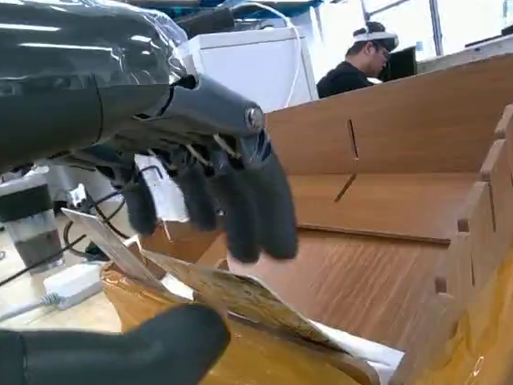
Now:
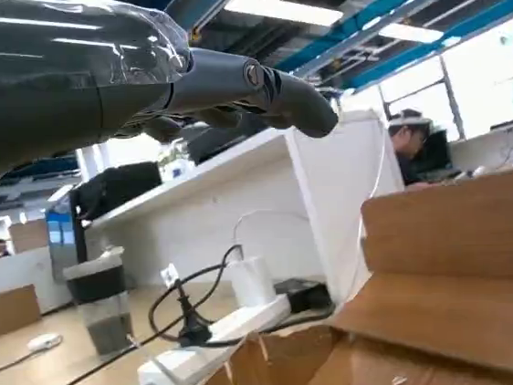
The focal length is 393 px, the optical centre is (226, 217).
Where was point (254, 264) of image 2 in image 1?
[168, 183]
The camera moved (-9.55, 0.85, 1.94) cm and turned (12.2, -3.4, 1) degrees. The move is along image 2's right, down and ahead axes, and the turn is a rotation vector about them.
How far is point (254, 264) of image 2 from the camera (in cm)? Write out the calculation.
Same point in image 1: (168, 183)
Lens distortion: small
With the camera's turn undone = (168, 183) rotated by (-12.2, 3.4, -1) degrees = (192, 268)
Shift in x = 192 - 254 = -62 px
Pixels from centre = 192 - 226 = -34 px
Depth = (focal length * move right - pixels from centre * move ahead) / shift = (393 * (-9.55) - (-34) * 1.94) / (-62) = (-3753.15 - (-65.96)) / (-62) = -3687.19 / (-62) = 59.5 cm
